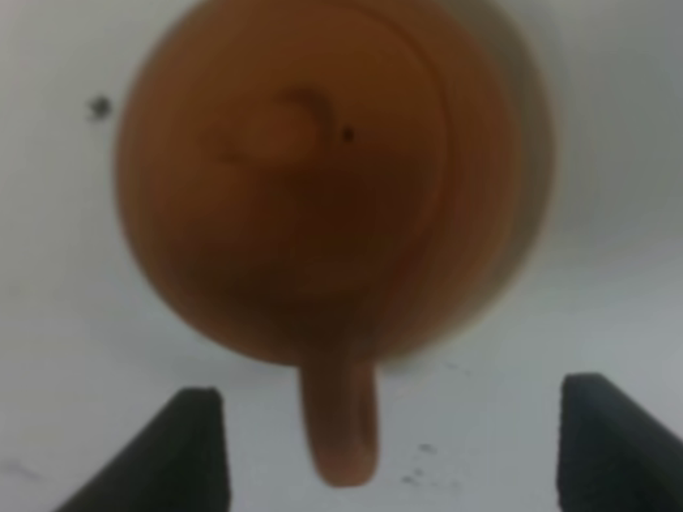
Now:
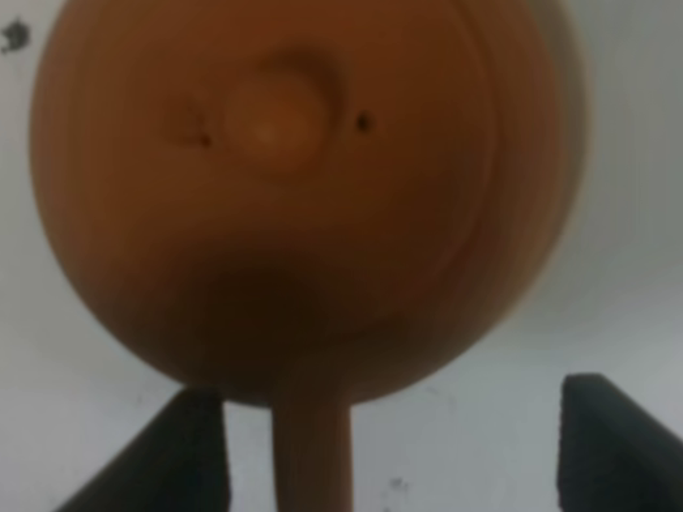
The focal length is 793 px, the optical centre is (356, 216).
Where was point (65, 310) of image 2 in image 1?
[148, 319]
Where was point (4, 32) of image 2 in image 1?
[90, 105]
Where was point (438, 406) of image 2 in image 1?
[455, 379]
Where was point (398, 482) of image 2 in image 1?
[427, 447]
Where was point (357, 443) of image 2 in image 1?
[390, 415]
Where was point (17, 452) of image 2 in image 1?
[116, 439]
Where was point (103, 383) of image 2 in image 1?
[181, 377]
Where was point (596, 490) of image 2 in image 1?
on the gripper
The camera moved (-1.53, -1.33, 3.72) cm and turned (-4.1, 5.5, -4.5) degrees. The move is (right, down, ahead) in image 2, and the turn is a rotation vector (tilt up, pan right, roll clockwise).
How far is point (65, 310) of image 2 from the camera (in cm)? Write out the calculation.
In image 1: (148, 319)
Lens distortion: small
With the camera's turn undone = (148, 319) rotated by (4.1, -5.5, 4.5) degrees = (60, 244)
Parallax in y = 244 − 310 = -66 px
Pixels from centre = 244 − 216 = 28 px
Depth = (focal length × move down − pixels from centre × move ahead) / parallax = (793 × (-1.33) − 28 × 3.72) / (-66) = (-1054.69 − 104.16) / (-66) = -1158.85 / (-66) = 17.6 cm
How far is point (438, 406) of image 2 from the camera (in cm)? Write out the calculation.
In image 1: (455, 379)
Lens distortion: small
With the camera's turn undone = (455, 379) rotated by (4.1, -5.5, 4.5) degrees = (367, 324)
Parallax in y = 324 − 406 = -82 px
Pixels from centre = 324 − 216 = 108 px
Depth = (focal length × move down − pixels from centre × move ahead) / parallax = (793 × (-1.33) − 108 × 3.72) / (-82) = (-1054.69 − 401.76) / (-82) = -1456.45 / (-82) = 17.8 cm
